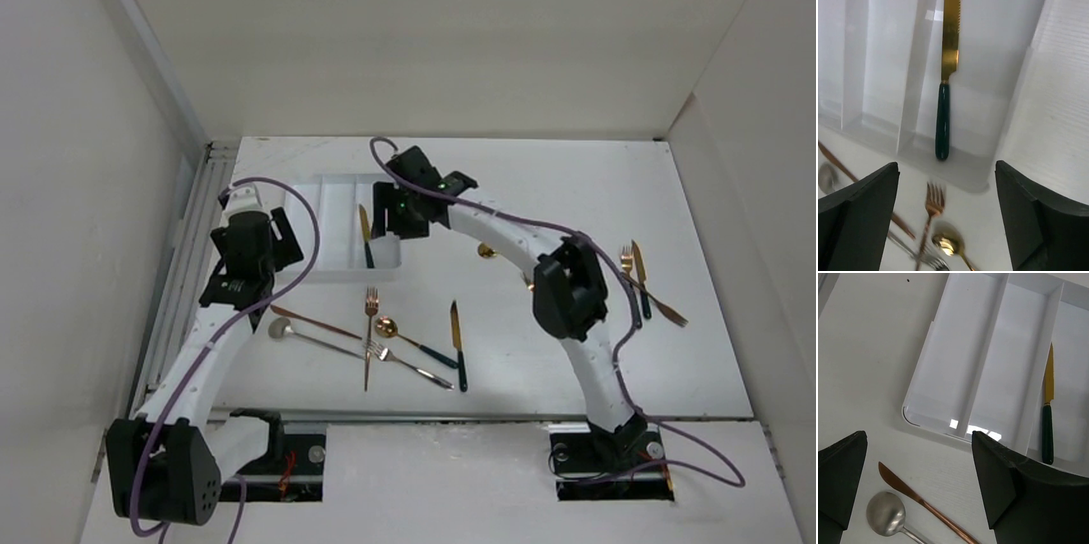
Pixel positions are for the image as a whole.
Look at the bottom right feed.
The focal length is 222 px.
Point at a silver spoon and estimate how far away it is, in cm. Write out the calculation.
Position in the image: (886, 516)
Endpoints: (878, 533), (905, 516)
Size in the image = sqrt((905 - 878)^2 + (533 - 516)^2) = 32 px
Real size ≈ 3.8 cm
Distance = focal length * real size / size in the image = 222 * 3.8 / 32 = 26.4 cm
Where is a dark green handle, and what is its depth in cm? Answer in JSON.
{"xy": [1048, 421], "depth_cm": 30.6}
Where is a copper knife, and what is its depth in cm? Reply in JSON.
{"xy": [914, 496], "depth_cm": 28.7}
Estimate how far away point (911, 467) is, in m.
0.292
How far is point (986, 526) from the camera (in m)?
0.289
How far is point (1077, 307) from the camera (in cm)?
34.7
